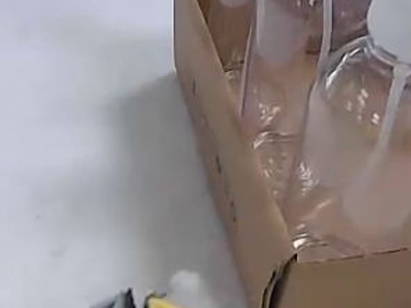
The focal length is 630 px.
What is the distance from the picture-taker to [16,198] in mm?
262

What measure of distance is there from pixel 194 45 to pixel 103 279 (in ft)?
0.34

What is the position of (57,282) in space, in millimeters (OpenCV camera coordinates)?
(-56, 49, 234)

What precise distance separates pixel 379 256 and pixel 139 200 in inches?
4.39

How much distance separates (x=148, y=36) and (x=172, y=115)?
7.0 centimetres

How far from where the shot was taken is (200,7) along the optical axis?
0.939 feet

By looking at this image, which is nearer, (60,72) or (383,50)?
(383,50)

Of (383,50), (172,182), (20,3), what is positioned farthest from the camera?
(20,3)

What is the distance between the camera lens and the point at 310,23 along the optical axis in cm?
20.7

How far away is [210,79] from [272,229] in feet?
0.25

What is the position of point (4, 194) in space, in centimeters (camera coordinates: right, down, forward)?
(-8.6, 1.7, 26.3)

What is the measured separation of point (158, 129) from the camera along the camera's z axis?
0.30 meters

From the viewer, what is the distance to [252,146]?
20.7 centimetres

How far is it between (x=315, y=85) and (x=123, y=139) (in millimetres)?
135

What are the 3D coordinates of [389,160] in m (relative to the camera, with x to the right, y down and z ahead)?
(0.051, 0.002, 0.176)

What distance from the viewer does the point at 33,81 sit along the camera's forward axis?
0.32 m

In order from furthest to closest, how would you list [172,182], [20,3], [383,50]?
[20,3] > [172,182] > [383,50]

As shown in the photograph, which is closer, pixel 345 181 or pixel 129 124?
pixel 345 181

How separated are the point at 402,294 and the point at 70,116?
17.2 cm

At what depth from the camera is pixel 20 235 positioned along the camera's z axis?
248 mm

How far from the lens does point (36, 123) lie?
0.30m

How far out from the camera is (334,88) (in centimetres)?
17.1

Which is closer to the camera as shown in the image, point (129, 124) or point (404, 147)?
point (404, 147)
